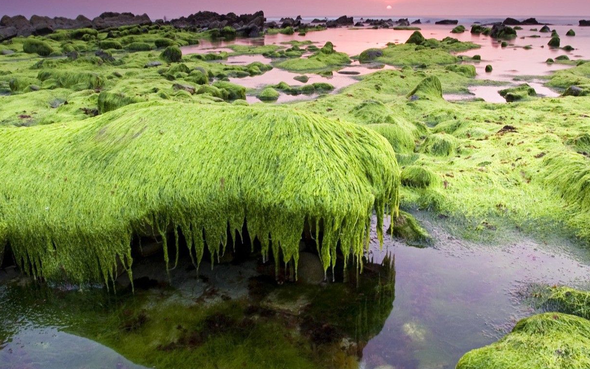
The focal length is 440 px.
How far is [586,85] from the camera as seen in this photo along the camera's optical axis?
18.8 m

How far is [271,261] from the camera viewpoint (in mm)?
6428

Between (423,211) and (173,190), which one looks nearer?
(173,190)

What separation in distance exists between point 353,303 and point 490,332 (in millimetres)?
1580

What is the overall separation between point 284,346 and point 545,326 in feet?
8.65

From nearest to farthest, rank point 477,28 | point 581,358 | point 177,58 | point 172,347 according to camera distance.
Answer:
1. point 581,358
2. point 172,347
3. point 177,58
4. point 477,28

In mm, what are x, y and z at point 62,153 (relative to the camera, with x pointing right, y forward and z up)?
(-3306, 6379, 460)

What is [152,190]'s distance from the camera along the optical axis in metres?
5.72

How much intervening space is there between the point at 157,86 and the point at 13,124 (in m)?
6.12

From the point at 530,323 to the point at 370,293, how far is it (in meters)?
1.89

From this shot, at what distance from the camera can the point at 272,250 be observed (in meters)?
5.84

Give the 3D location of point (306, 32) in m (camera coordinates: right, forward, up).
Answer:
(1.86, 69.87, 24.60)

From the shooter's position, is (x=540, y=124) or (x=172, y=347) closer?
(x=172, y=347)

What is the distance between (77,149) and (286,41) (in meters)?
49.1

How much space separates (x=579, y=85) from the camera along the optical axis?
63.2 ft

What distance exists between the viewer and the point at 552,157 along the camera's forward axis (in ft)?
28.2

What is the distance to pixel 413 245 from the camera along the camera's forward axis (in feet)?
22.5

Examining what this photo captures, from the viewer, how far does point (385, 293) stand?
576cm

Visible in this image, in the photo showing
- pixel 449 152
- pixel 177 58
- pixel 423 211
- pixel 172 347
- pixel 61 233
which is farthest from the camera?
pixel 177 58

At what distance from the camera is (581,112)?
12878 millimetres

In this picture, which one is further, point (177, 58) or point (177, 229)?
point (177, 58)

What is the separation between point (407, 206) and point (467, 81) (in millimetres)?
17811

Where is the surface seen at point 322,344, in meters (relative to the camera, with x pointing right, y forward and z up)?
(0.30, 4.89, -1.72)
